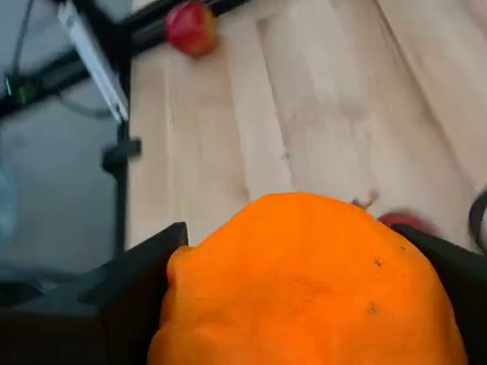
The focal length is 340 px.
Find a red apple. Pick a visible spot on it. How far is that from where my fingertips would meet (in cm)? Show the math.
Where the fingertips would meet: pixel (294, 235), depth: about 10.9 cm
Red apple: pixel (192, 20), depth: about 40.5 cm
Forward = object depth - fingertip depth = 40.5 - 10.9 = 29.6 cm
Right of the fingertips: about -9.2 cm
Down from the fingertips: about -20.5 cm
Total distance = sqrt(forward^2 + right^2 + down^2) = sqrt(29.6^2 + (-9.2)^2 + (-20.5)^2) = 37.2 cm
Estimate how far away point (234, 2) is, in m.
0.453
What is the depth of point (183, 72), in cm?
44.6
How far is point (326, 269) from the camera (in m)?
0.071
